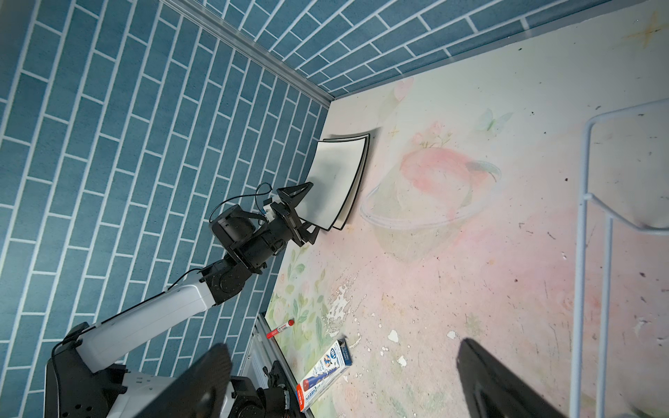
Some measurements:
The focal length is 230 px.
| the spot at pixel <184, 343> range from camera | 0.72 m |
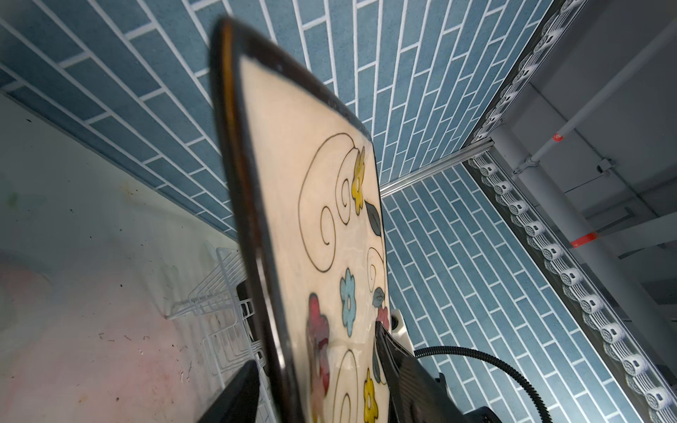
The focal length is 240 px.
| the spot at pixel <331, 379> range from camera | 0.10 m |
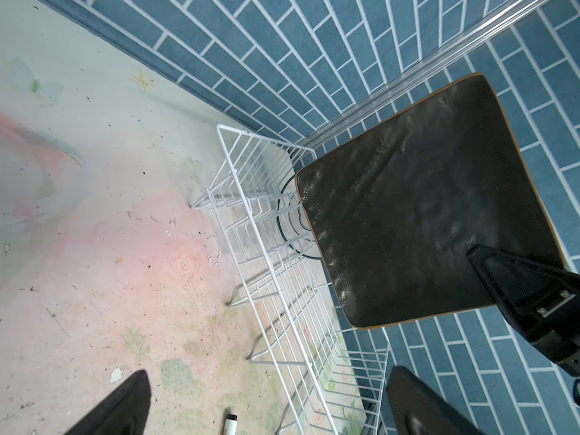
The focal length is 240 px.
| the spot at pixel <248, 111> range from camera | 0.60 m |
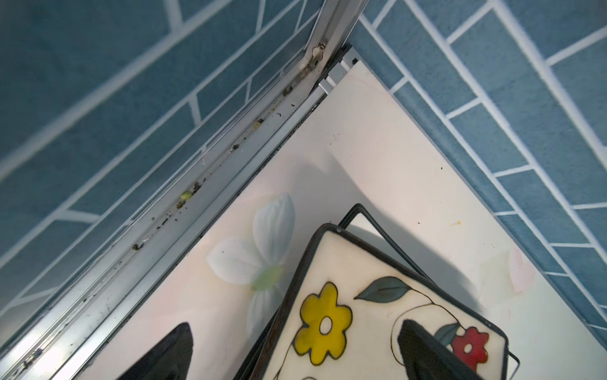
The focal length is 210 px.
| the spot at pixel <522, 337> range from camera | 0.26 m |
